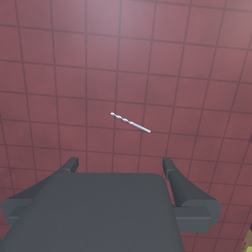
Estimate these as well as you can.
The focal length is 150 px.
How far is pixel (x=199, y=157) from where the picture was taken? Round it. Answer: approximately 0.20 metres
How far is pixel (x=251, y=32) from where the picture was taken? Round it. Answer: approximately 0.15 metres
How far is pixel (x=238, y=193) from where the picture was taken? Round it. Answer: approximately 0.22 metres
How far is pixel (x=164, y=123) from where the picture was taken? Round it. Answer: approximately 0.19 metres
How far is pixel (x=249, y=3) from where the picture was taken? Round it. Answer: approximately 0.14 metres
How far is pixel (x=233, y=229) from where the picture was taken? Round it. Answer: approximately 0.25 metres
